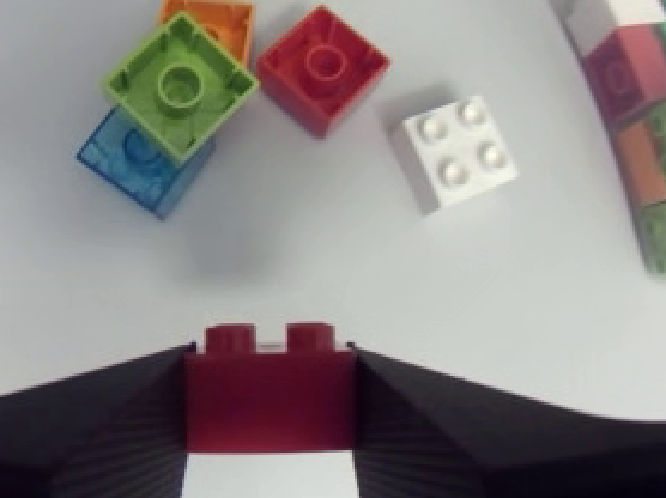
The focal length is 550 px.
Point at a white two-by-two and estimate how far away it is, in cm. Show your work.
Position in the image: (456, 154)
Edge pixels: (432, 108), (473, 194)
Apparent span = √((473 - 432)² + (194 - 108)²) = 95 px
Physical span ≈ 3.1 cm
Distance from the camera = focal length × physical span / apparent span = 550 × 3.1 / 95 = 17.9 cm
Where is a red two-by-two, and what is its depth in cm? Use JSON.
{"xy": [324, 65], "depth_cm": 18.1}
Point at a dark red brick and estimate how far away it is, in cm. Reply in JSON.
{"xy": [269, 396], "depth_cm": 9.6}
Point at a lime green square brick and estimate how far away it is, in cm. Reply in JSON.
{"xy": [180, 84], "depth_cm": 15.7}
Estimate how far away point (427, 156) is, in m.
0.171
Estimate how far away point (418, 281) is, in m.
0.182
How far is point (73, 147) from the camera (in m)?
0.185
